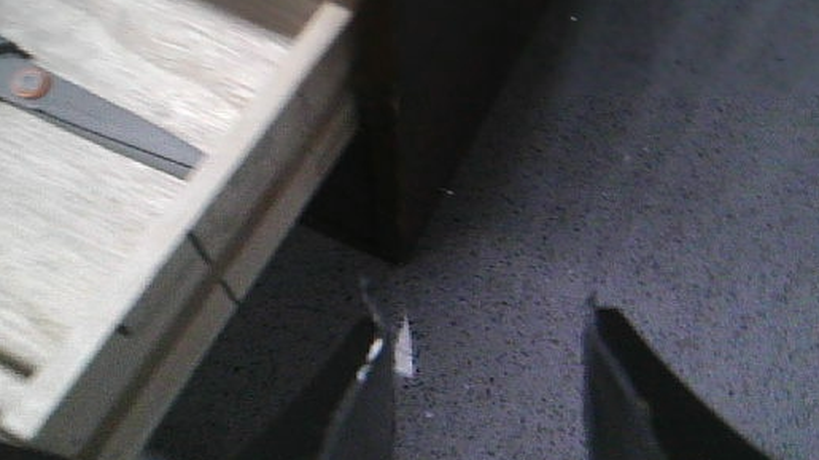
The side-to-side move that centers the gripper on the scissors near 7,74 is 16.3 cm left.
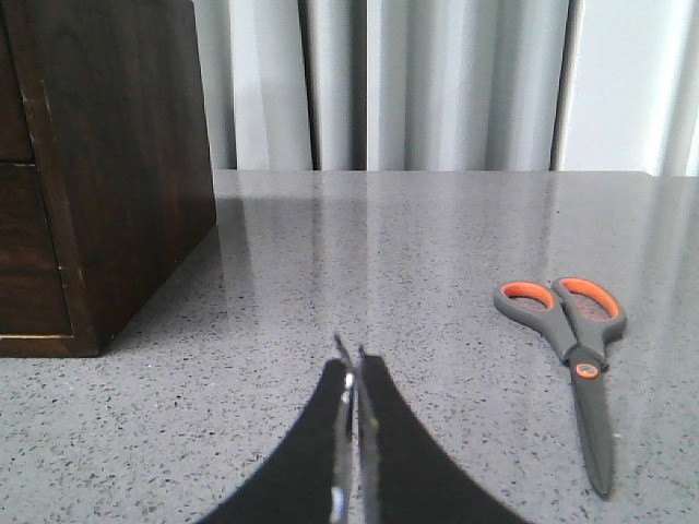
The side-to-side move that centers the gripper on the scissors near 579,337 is 13.1 cm right.
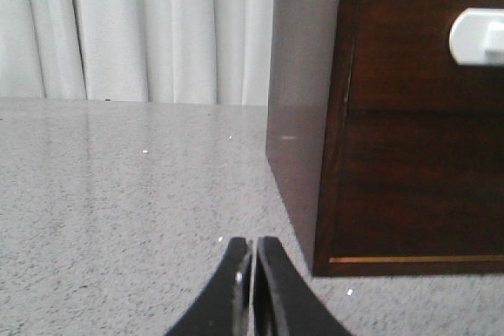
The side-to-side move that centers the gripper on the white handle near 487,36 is 13.6 cm right.
